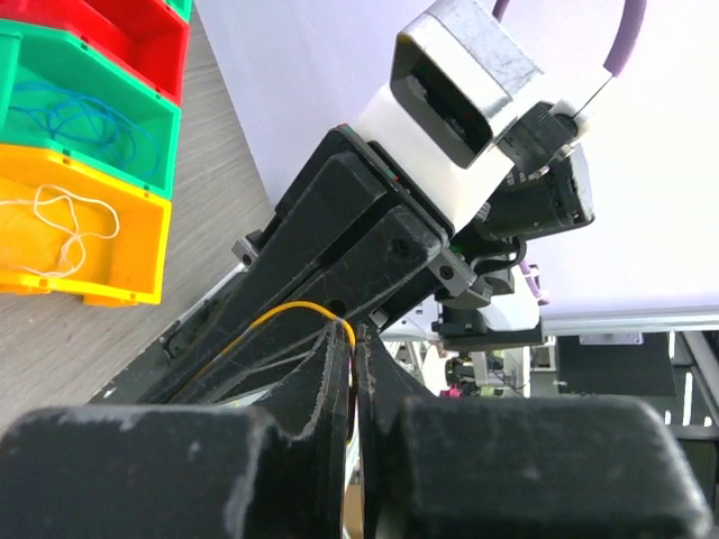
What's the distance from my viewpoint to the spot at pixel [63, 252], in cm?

45.7 centimetres

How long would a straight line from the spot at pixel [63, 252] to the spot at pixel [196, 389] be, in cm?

39.7 centimetres

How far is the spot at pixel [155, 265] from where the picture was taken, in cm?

48.0 centimetres

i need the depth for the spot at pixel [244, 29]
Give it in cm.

73.3 centimetres

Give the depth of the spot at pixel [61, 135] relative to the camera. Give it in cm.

47.0 centimetres

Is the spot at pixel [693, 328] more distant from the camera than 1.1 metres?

no

